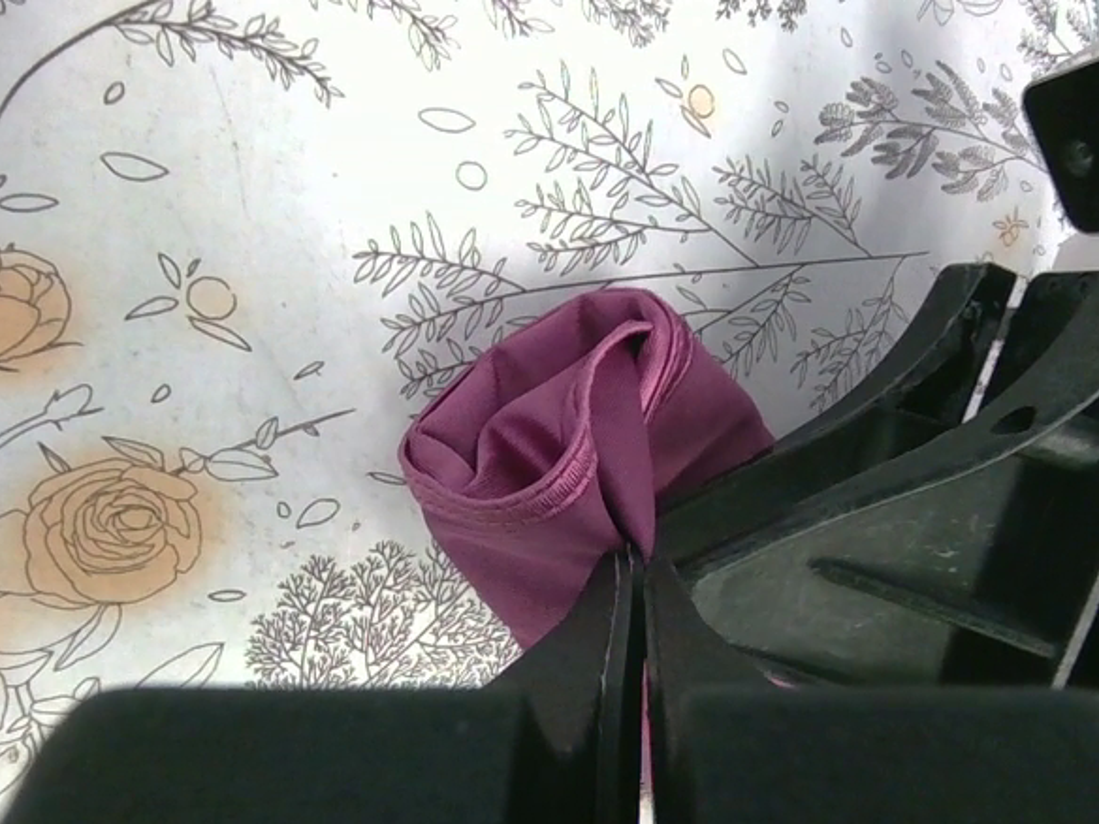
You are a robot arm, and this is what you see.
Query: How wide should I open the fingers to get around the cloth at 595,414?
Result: About 65 mm.
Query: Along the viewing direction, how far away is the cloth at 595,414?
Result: About 147 mm.
